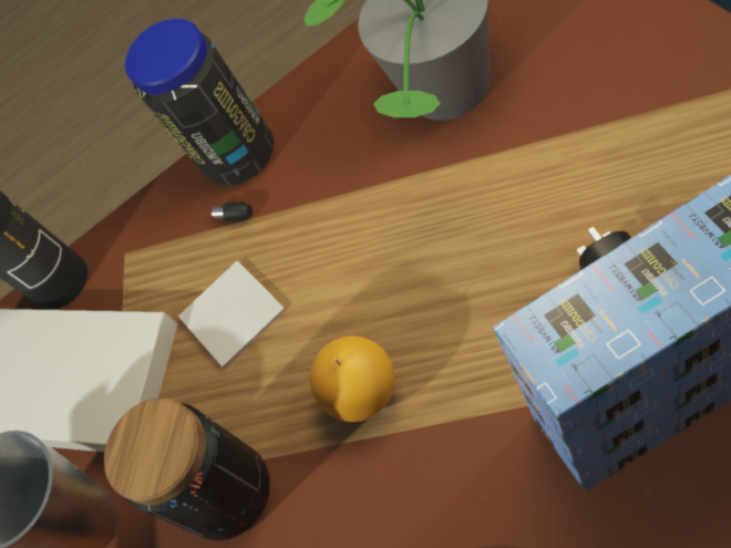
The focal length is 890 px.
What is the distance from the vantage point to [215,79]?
28.93 inches

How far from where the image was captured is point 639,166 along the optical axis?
718mm

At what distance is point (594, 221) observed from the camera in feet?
2.321

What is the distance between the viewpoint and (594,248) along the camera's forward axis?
65.1 centimetres

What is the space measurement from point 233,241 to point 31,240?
17.4 cm

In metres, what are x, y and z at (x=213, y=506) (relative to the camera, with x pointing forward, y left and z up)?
(0.617, 0.106, -0.162)

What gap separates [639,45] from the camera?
77.1cm

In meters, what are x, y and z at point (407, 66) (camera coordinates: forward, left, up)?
(0.635, -0.030, 0.148)

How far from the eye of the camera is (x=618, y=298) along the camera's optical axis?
497 mm

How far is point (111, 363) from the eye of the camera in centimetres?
75.5

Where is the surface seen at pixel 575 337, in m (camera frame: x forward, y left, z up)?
(0.494, -0.116, -0.035)

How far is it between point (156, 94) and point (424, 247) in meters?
0.254

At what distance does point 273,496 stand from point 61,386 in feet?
0.713

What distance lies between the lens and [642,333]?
1.587 ft

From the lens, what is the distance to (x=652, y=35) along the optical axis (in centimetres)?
77.2
